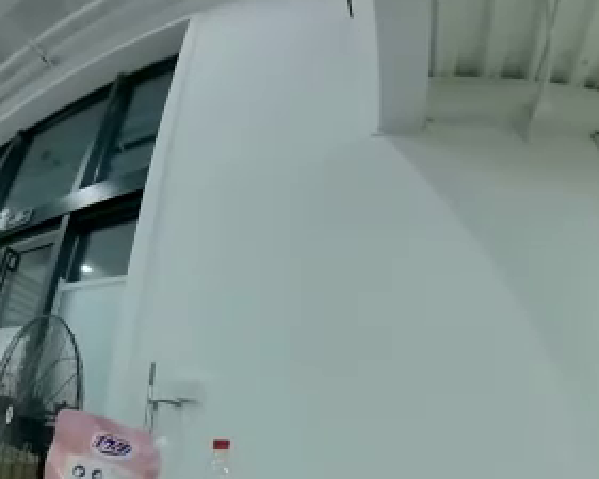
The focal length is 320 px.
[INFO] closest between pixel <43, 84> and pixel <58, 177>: Pixel <58, 177>
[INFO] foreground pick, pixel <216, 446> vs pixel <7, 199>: Pixel <216, 446>
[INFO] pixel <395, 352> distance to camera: 1.0 m
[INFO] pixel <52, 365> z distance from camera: 1.4 m
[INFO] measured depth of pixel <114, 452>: 0.4 m
